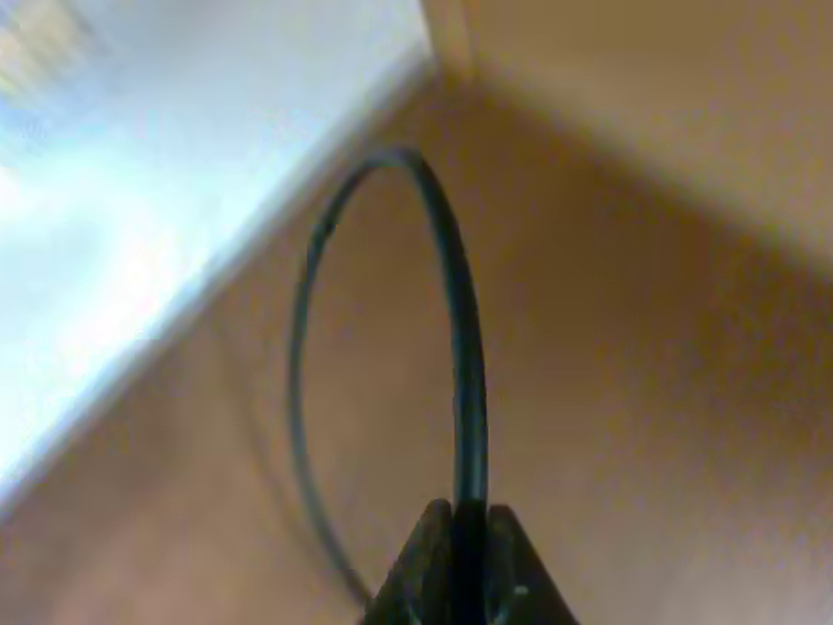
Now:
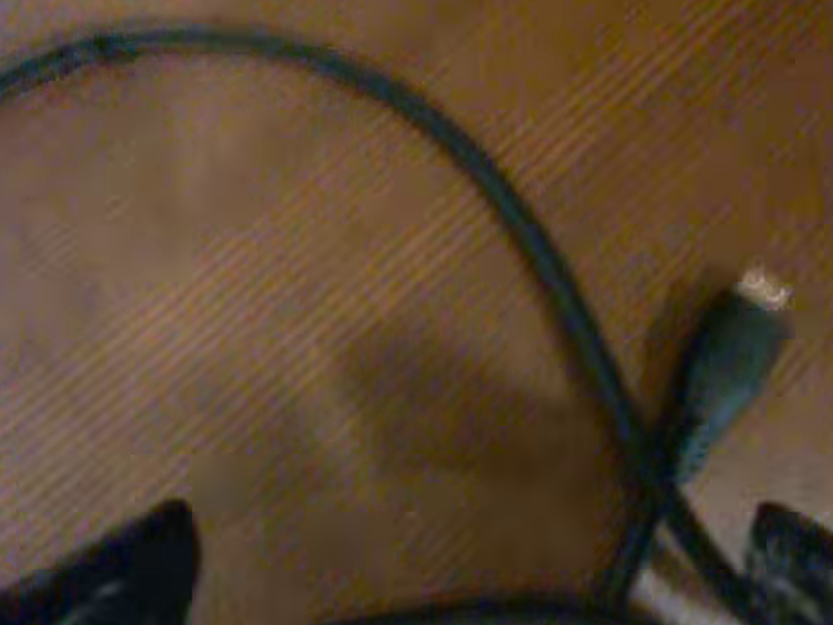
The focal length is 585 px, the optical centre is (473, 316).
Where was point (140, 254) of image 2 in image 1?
[272, 358]
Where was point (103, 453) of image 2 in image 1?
[273, 438]
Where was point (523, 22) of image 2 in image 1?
[415, 229]
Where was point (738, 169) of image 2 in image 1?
[512, 279]
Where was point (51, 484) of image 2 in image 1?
[255, 453]
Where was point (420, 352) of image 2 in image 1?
[389, 379]
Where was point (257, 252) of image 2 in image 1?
[318, 350]
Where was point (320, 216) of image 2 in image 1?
[341, 330]
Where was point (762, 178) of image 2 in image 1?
[522, 281]
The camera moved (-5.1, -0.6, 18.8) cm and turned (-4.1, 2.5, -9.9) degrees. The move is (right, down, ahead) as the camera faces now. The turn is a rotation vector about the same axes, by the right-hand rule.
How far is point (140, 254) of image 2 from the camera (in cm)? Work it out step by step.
Same point in image 1: (272, 358)
Lens distortion: small
Without the rotation = (272, 358) rotated by (4.1, -2.5, 9.9) degrees = (243, 279)
Parallax in x = 243 - 140 = 103 px
Pixels from centre = 243 - 473 = -230 px
Depth = (focal length * move right - pixels from centre * move ahead) / parallax = (585 * (-5.1) - (-230) * 18.8) / 103 = (-2983.5 - (-4324)) / 103 = 1340.5 / 103 = 13.0 cm
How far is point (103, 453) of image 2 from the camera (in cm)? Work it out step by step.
Same point in image 1: (273, 438)
Lens distortion: small
Without the rotation = (273, 438) rotated by (4.1, -2.5, 9.9) degrees = (232, 358)
Parallax in x = 232 - 103 = 129 px
Pixels from centre = 232 - 473 = -241 px
Depth = (focal length * move right - pixels from centre * move ahead) / parallax = (585 * (-5.1) - (-241) * 18.8) / 129 = (-2983.5 - (-4530.8)) / 129 = 1547.3 / 129 = 12.0 cm
